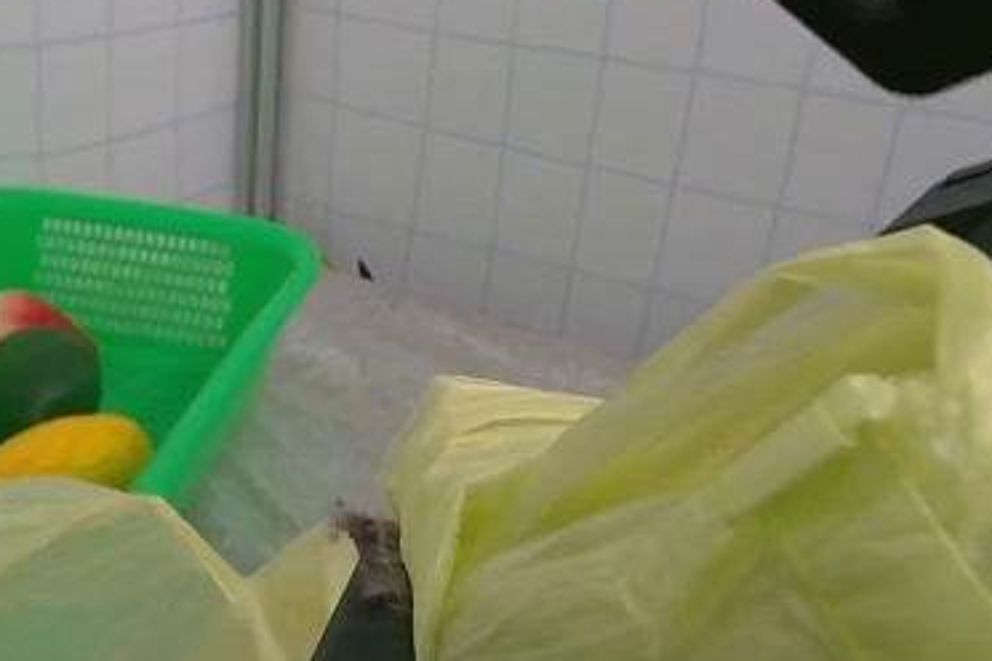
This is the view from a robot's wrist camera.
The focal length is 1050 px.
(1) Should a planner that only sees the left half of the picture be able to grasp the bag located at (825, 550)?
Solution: no
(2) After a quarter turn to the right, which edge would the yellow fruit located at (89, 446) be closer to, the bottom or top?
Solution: top
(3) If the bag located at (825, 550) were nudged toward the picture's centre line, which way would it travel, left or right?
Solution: left
